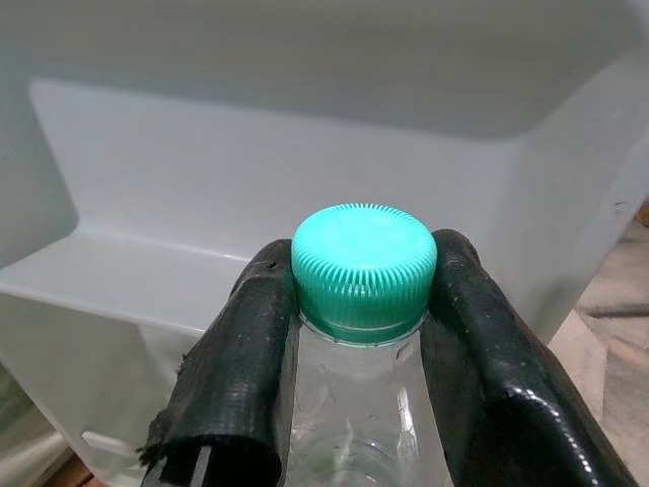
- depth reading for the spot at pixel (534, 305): 21.5 centimetres.
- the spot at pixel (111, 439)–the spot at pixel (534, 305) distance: 46.8 centimetres.
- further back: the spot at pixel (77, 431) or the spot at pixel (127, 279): The spot at pixel (77, 431).
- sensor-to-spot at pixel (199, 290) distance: 27.0 centimetres.
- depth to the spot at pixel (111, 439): 45.6 centimetres.
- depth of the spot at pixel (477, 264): 8.0 centimetres.
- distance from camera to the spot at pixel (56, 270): 28.0 centimetres.
